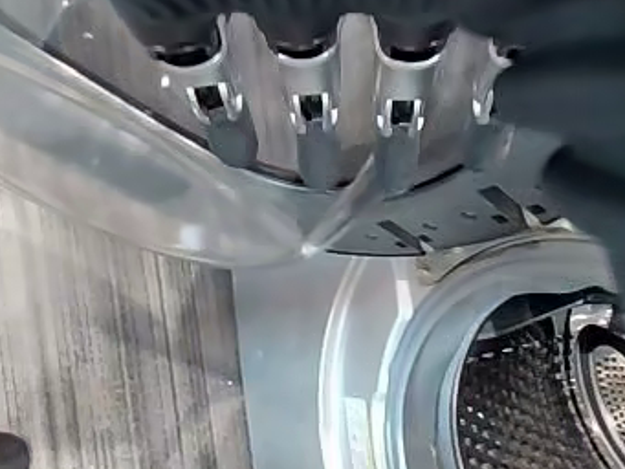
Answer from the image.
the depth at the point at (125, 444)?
Its depth is about 59.2 cm.
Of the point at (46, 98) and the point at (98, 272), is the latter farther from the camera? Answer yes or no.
Yes
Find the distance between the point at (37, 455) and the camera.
55.5 cm, roughly.
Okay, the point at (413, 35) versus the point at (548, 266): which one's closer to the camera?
Going with the point at (413, 35).
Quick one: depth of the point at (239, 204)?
Roughly 26.6 cm from the viewpoint.
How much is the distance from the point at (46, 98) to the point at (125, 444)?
It's about 45.6 cm.
